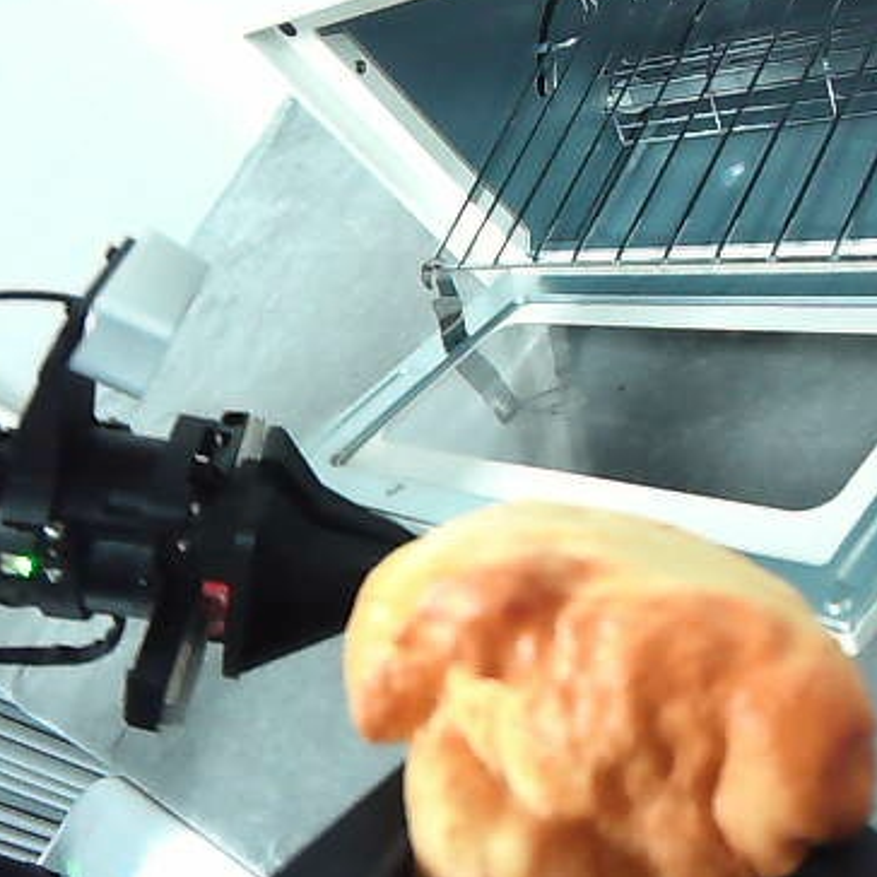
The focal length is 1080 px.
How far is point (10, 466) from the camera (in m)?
0.324
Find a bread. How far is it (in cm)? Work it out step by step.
Position in the image: (608, 750)
Endpoints: (350, 700), (797, 868)
Size in pixels = sqrt((797 - 350)**2 + (868 - 700)**2) = 478 px
True size ~ 3.9 cm
Distance from the camera = focal length * true size / size in pixels = 1080 * 3.9 / 478 = 8.8 cm
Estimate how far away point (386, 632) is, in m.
0.092
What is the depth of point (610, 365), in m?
0.509
